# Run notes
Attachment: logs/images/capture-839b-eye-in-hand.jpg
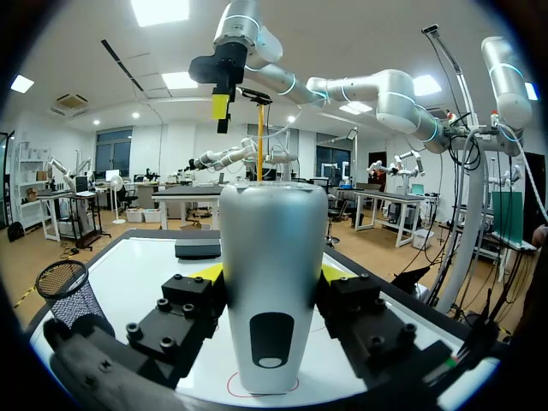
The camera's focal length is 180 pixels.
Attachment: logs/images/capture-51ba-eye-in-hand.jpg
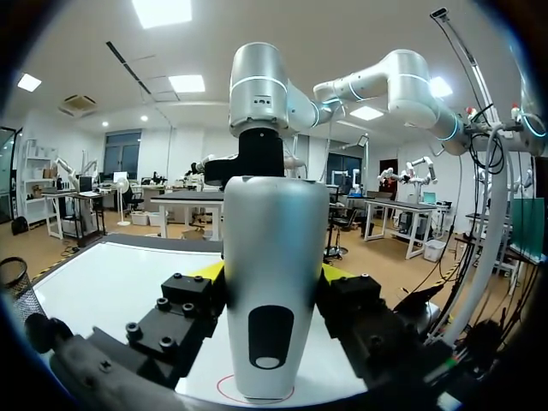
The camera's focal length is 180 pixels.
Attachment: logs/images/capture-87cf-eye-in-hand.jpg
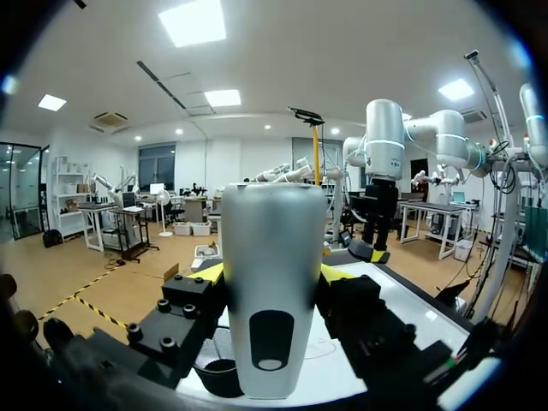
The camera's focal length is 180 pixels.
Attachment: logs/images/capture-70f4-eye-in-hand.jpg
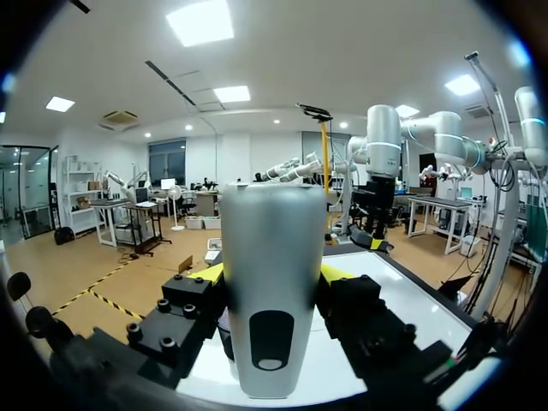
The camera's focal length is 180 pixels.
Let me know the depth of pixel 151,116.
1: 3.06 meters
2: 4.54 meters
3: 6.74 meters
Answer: 1
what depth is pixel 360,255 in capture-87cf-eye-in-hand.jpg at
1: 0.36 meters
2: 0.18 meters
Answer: 1
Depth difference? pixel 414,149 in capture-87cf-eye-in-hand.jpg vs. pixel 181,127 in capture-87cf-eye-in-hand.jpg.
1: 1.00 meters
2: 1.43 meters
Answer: 1
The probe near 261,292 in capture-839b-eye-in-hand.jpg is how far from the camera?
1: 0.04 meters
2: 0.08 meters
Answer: 2
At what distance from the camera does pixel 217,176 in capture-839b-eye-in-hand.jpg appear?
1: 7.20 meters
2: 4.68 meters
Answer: 2
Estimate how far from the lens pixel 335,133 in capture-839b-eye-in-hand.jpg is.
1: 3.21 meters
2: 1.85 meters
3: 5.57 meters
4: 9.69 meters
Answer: 3
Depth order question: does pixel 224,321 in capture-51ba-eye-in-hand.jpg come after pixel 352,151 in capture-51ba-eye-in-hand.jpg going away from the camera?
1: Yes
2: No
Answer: 2
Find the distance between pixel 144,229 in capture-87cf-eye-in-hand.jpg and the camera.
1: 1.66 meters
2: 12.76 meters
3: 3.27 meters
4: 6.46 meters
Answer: 3
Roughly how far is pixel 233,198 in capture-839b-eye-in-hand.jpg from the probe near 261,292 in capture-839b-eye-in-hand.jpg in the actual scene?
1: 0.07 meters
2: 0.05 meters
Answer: 2
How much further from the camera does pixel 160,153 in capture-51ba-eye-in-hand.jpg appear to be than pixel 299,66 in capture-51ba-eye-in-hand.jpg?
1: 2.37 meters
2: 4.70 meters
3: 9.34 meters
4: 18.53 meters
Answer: 1
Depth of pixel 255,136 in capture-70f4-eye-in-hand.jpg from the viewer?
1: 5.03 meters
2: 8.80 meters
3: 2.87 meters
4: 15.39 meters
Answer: 1
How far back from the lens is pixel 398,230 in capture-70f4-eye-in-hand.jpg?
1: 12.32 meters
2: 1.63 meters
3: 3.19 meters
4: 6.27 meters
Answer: 3
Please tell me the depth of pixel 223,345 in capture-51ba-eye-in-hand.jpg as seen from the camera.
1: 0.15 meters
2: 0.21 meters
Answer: 1
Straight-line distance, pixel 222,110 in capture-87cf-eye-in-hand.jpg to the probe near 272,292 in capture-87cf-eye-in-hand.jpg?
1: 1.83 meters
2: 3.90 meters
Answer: 2
